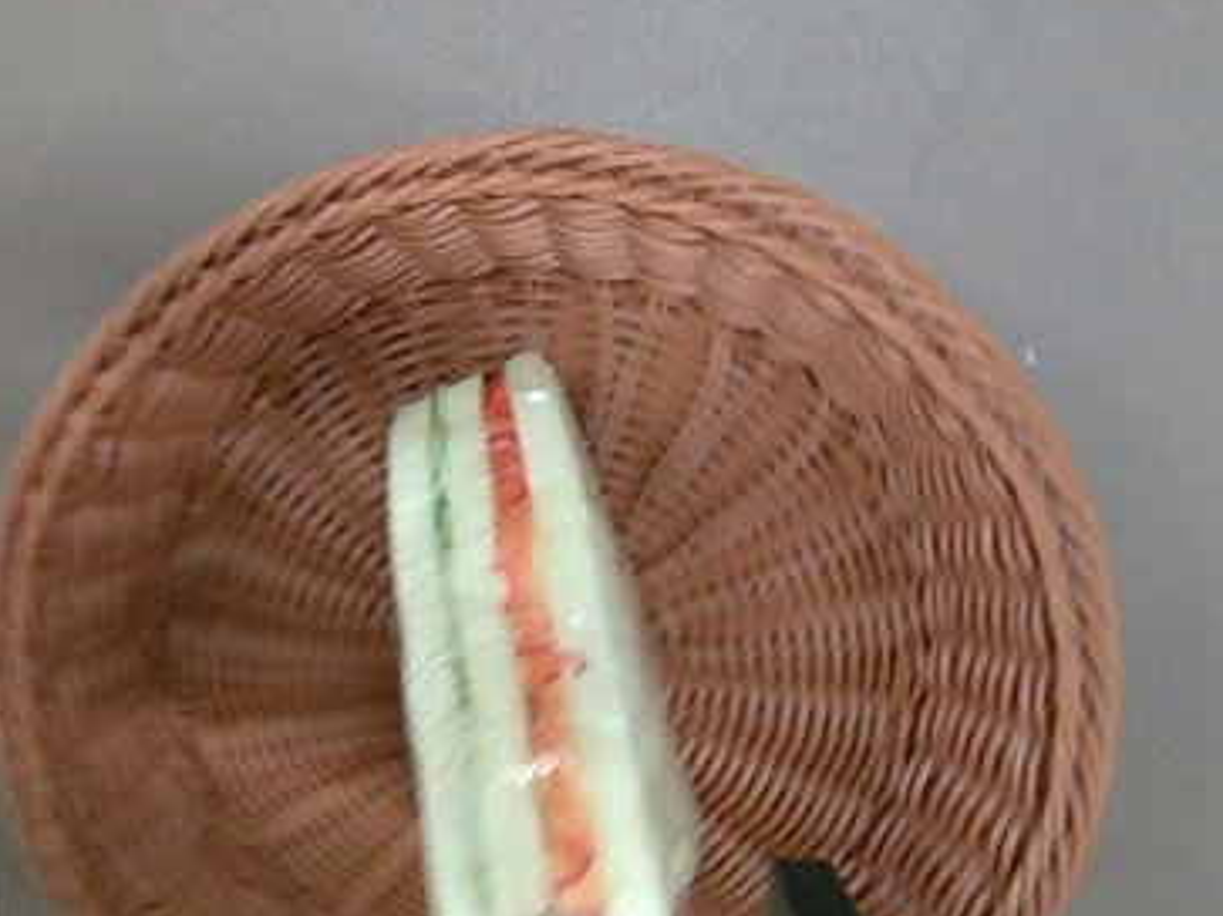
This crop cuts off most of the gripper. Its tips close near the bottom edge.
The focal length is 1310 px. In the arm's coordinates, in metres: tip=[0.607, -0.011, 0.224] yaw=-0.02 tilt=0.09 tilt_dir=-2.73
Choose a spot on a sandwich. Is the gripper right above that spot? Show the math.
Sandwich: pixel (530, 692)
Where the gripper would land: (483, 556)
Error right in the picture ≈ 0.012 m
Error up in the picture ≈ -0.025 m
Picture right, in the arm's axes = (cos(yaw), sin(yaw)) = (cos(-0.02), sin(-0.02)) = (1.000, -0.020)
Picture up, in the arm's axes = (-sin(yaw), cos(yaw)) = (0.020, 1.000)
Move = error right · picture right + error up · picture up = 0.012 · (1.000, -0.020) + (-0.025) · (0.020, 1.000) = (0.011, -0.025) m
Target = tip + move = (0.607, -0.011) + (0.011, -0.025) = (0.618, -0.036) m
Length of the move = √(0.011² + (-0.025)²) = 0.027 m
Lined up (within 0.02 m)? 0.027 ≥ 0.02, so no
